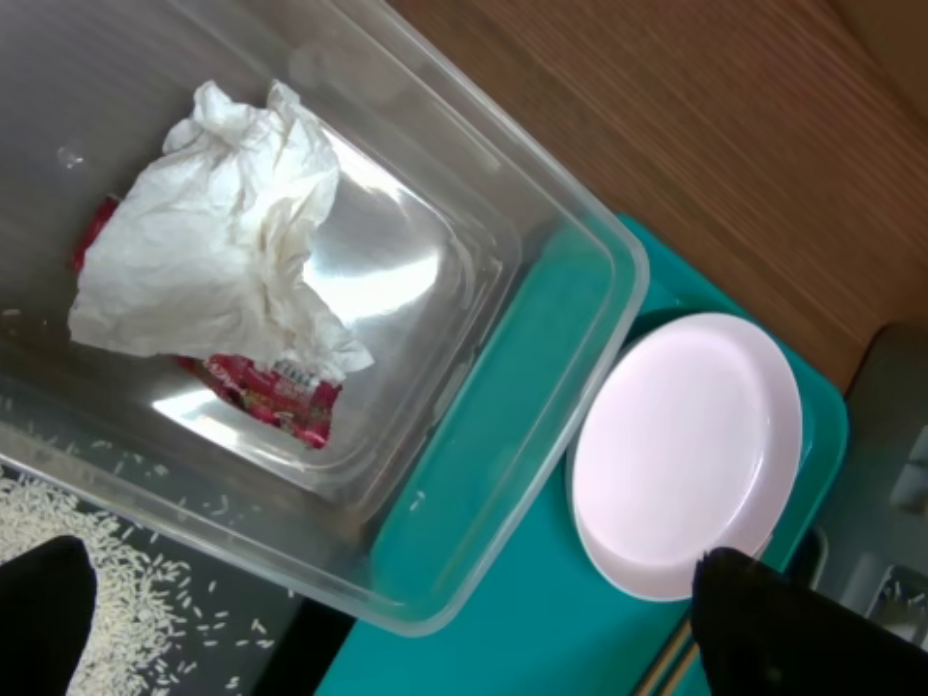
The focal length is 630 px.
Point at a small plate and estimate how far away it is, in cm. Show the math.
Location: (685, 455)
Edge pixels: (622, 587), (753, 325)
Apparent size = √((753 − 622)² + (587 − 325)²) = 293 px
True size ≈ 18.8 cm
Distance = focal length × true size / apparent size = 630 × 18.8 / 293 = 40.4 cm
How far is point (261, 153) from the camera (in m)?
0.26
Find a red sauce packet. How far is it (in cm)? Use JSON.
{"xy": [281, 395], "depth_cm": 27.5}
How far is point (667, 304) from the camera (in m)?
0.39
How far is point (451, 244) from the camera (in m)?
0.33
